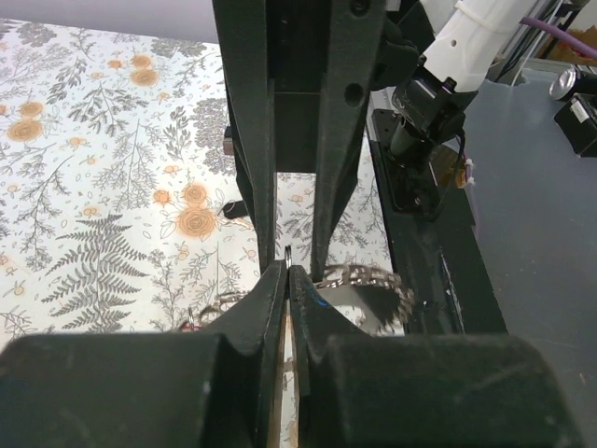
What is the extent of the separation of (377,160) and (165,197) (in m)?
0.300

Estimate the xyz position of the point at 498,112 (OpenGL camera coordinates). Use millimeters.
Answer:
(369, 204, -645)

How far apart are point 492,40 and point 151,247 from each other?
0.420 m

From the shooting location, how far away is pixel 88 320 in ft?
1.162

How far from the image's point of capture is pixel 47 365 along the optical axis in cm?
3.2

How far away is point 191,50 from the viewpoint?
612mm

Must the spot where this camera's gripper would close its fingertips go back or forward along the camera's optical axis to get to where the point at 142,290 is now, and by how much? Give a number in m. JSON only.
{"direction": "forward", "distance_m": 0.229}

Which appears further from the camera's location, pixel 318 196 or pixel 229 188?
pixel 229 188

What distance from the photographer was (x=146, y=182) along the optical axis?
1.486 feet

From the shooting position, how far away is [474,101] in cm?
65.4

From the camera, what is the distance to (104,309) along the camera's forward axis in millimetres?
363

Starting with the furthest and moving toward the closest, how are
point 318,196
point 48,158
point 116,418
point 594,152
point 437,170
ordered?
point 594,152 > point 437,170 > point 48,158 > point 318,196 > point 116,418

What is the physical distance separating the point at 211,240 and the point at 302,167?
239 mm

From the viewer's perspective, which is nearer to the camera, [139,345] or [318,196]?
[139,345]

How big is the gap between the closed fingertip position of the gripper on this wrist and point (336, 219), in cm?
3.2

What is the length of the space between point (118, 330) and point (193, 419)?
0.371 m

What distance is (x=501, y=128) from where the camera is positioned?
0.622 metres

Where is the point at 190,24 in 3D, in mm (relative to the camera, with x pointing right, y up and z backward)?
(-176, 355, -637)

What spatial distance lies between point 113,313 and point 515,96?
75.5cm

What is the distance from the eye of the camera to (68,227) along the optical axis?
15.95 inches

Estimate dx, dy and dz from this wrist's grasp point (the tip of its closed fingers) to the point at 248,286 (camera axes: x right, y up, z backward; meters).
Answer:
(-0.045, -0.046, -0.250)

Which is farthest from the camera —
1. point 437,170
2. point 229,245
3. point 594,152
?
point 594,152

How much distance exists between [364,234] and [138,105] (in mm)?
369

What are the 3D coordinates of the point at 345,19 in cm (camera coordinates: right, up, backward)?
(2.1, 8.0, -13.9)

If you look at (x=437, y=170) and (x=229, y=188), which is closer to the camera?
(x=229, y=188)

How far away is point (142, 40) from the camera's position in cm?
60.8

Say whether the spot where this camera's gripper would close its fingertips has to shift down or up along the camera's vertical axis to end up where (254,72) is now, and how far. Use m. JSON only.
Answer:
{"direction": "up", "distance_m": 0.081}
